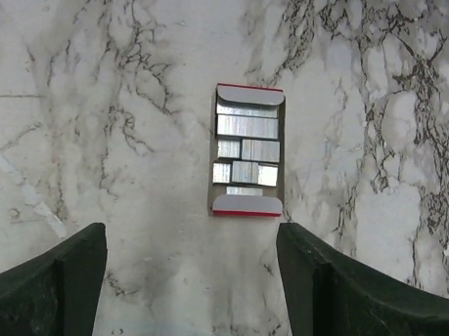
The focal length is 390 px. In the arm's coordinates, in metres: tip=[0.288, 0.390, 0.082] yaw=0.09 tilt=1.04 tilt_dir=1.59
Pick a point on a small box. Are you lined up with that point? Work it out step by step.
Small box: pixel (247, 146)
Where the gripper would land, going straight down: (179, 234)
Gap right in the image ≈ 0.038 m
Gap up in the image ≈ 0.049 m
Image right, in the arm's axes = (cos(yaw), sin(yaw)) = (cos(0.09), sin(0.09)) = (0.996, 0.090)
Image up, in the arm's axes = (-sin(yaw), cos(yaw)) = (-0.090, 0.996)
Move = gap right × image right + gap up × image up = 0.038 × (0.996, 0.090) + 0.049 × (-0.090, 0.996) = (0.033, 0.052) m
Goal = tip + move = (0.288, 0.390) + (0.033, 0.052) = (0.321, 0.442) m
Distance to move = √(0.033² + 0.052²) = 0.062 m
Lined up (within 0.02 m)? 0.062 ≥ 0.02, so no
